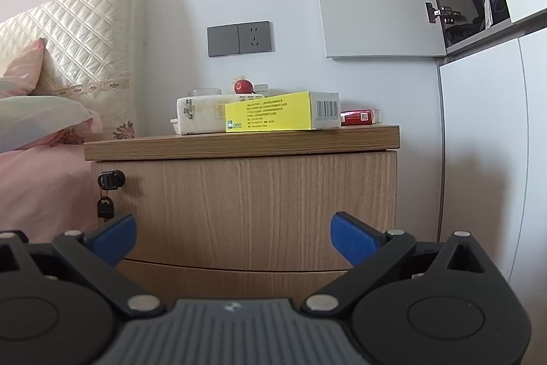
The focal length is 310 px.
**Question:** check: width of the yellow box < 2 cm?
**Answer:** No

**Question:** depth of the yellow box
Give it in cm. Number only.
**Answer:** 31.0

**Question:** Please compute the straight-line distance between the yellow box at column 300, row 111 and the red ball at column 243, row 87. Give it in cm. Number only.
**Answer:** 21.4

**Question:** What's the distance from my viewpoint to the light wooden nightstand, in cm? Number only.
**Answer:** 35.1

